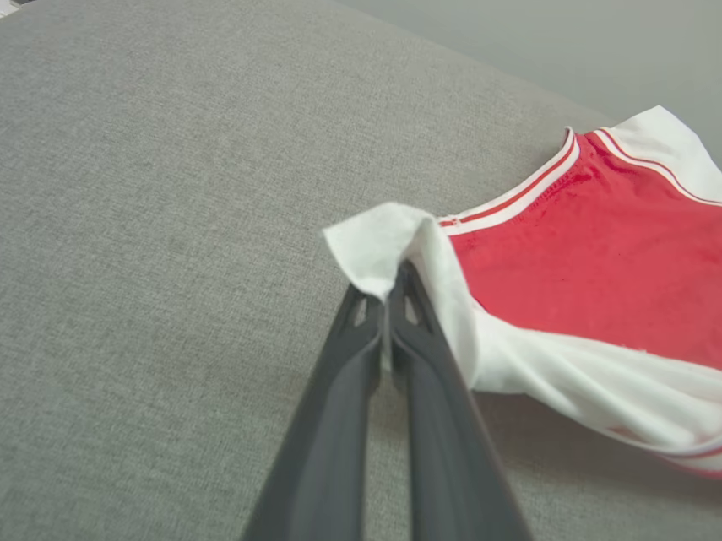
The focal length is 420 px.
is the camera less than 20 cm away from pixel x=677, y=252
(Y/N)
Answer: N
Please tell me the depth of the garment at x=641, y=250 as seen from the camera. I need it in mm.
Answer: Around 266 mm
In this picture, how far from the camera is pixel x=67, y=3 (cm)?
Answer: Around 28.8 cm
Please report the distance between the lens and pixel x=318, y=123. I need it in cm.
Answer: Around 26.0 cm
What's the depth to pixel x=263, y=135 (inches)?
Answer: Around 9.5 in
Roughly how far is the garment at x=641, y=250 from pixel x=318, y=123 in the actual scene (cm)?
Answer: Around 22.8 cm
